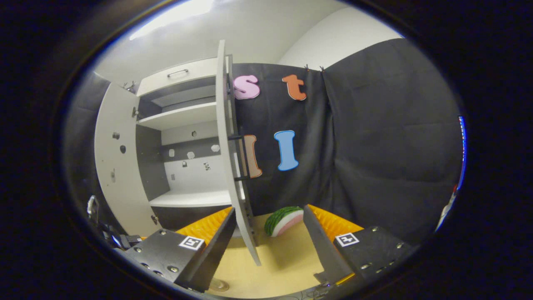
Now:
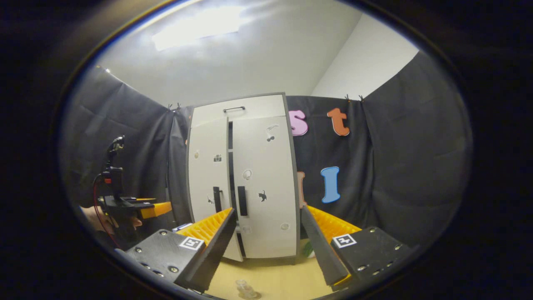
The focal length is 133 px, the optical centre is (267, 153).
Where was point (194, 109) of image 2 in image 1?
[142, 80]
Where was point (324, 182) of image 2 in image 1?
[278, 147]
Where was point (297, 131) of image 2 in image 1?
[248, 94]
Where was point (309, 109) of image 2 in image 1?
[262, 75]
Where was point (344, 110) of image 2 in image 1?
[302, 78]
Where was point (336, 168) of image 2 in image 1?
[291, 132]
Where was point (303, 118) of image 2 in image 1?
[255, 82]
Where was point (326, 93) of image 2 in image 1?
[286, 63]
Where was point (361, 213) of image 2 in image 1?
[325, 183]
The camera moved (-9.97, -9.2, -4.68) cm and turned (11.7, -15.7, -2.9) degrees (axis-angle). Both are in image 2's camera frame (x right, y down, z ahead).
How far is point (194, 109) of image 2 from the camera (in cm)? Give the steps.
Match in image 1: (142, 80)
Lens distortion: too large to triangulate
Depth: about 65.6 cm
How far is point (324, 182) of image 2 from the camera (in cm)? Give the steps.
Match in image 1: (278, 147)
Lens distortion: too large to triangulate
Depth: about 89.5 cm
